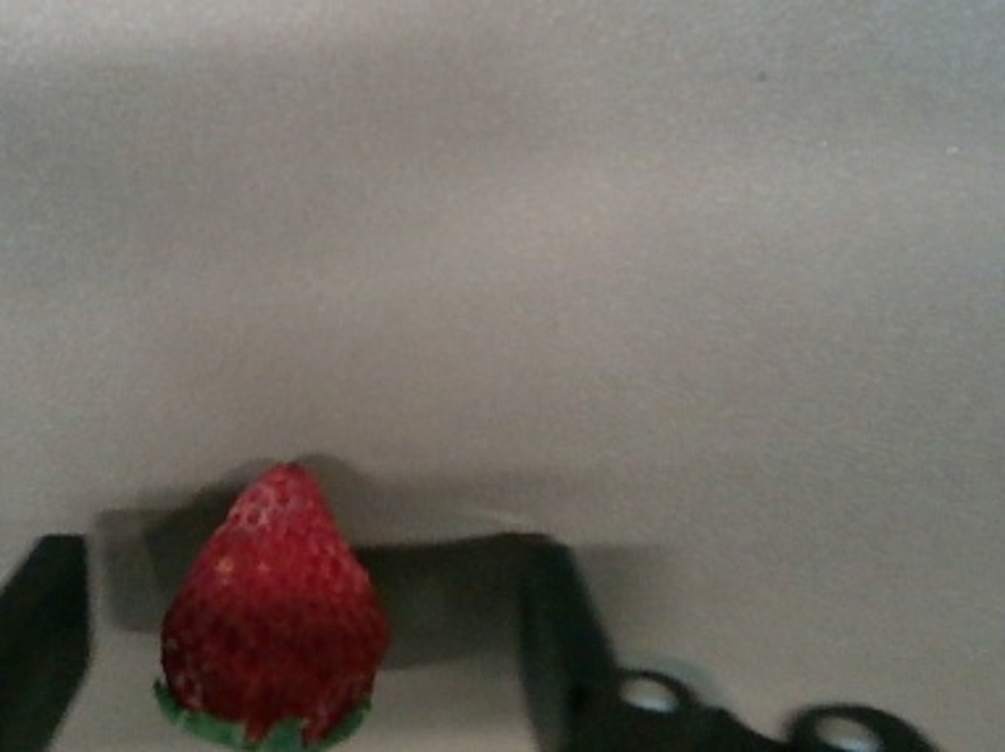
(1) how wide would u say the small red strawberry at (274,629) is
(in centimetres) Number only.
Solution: 2.8
